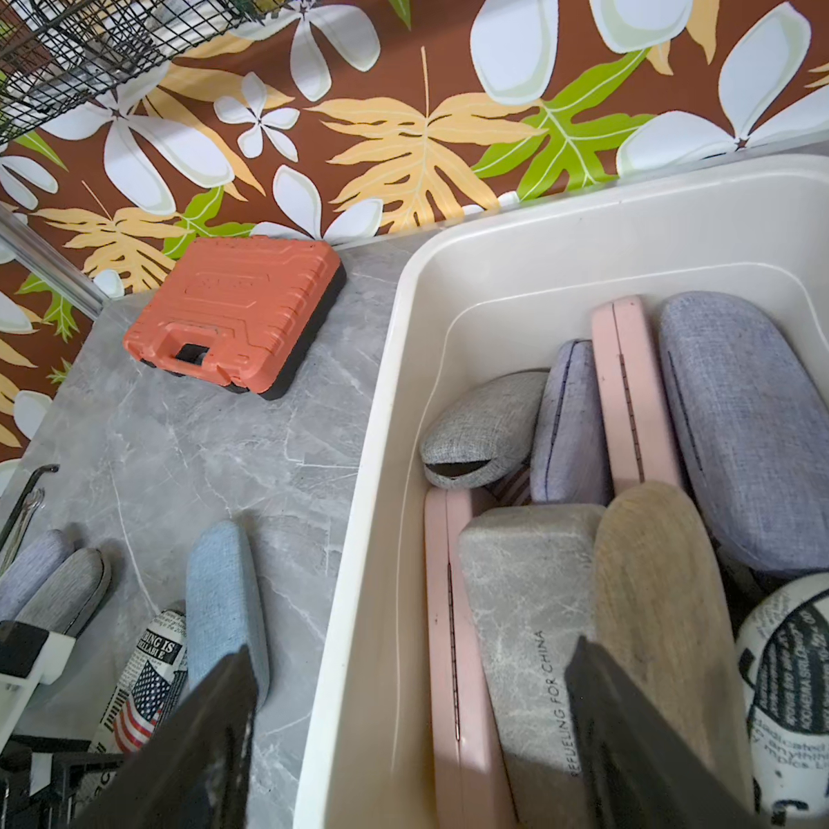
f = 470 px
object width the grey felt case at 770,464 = 72 mm
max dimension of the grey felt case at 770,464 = 149 mm
